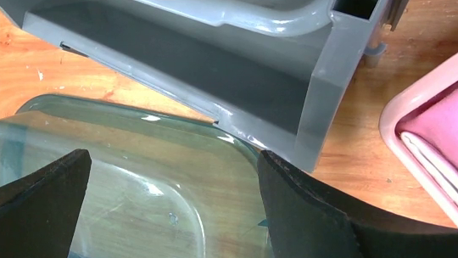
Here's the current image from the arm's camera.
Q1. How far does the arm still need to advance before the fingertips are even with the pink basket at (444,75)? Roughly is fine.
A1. 4 cm

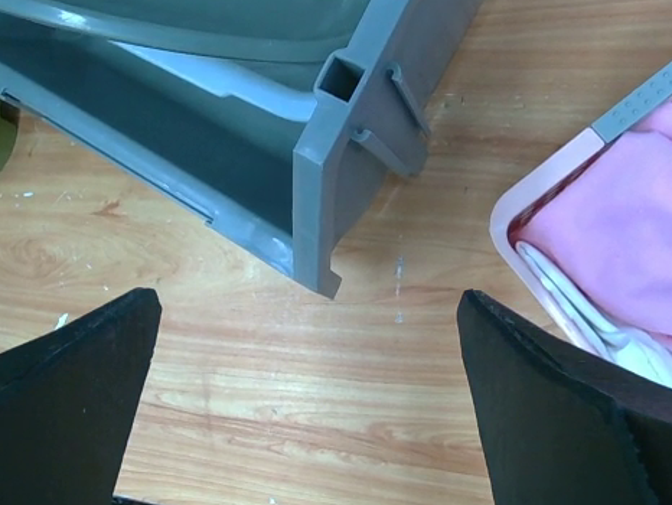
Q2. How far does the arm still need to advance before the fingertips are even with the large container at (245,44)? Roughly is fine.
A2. 11 cm

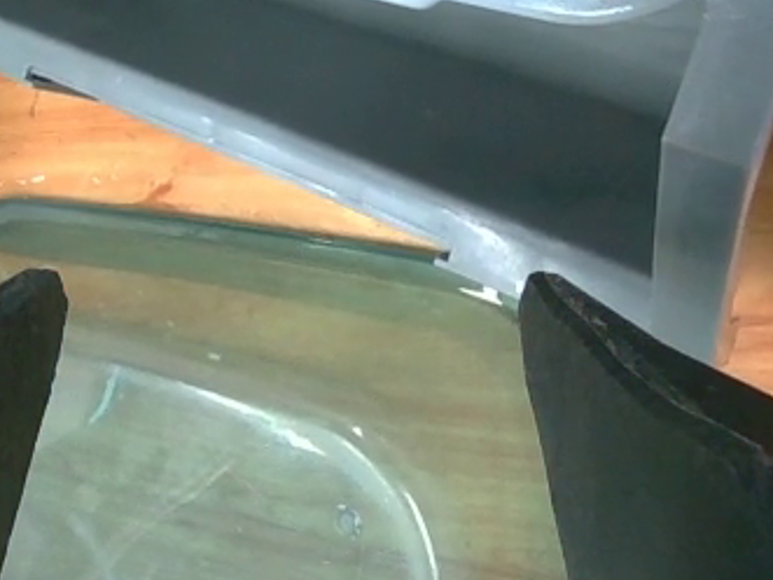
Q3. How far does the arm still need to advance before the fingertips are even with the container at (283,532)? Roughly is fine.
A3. 5 cm

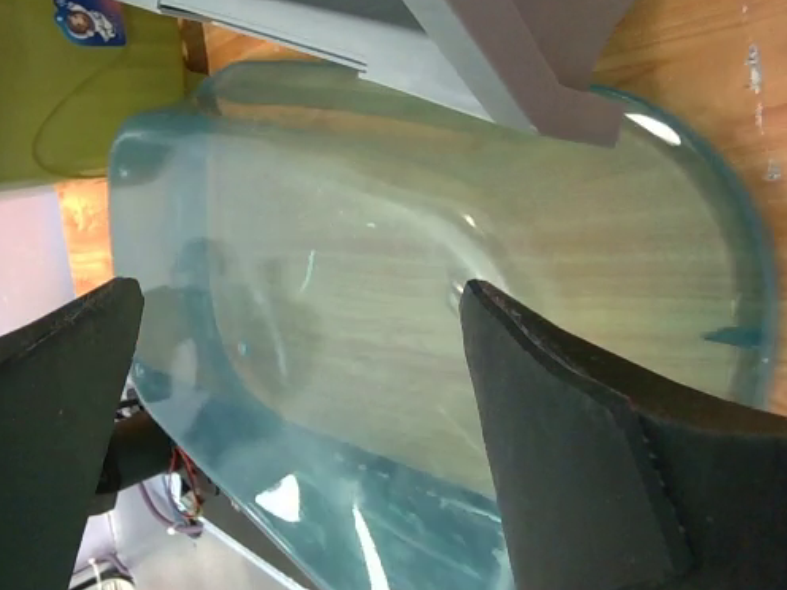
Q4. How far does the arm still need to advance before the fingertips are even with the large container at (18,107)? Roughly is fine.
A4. 20 cm

